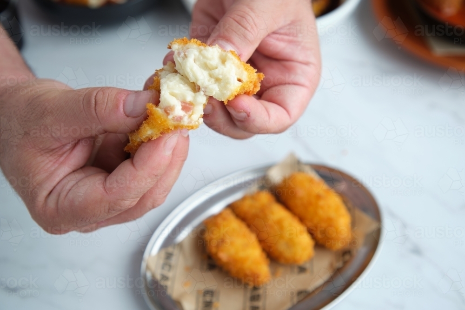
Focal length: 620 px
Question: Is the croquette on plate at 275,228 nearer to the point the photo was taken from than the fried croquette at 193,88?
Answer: Nope

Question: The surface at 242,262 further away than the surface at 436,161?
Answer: Nope

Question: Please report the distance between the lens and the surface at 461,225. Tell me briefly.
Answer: I'd estimate 450 millimetres.

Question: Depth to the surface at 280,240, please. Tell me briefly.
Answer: Its depth is about 431 millimetres.

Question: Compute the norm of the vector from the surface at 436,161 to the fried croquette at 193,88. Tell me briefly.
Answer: ~241 millimetres

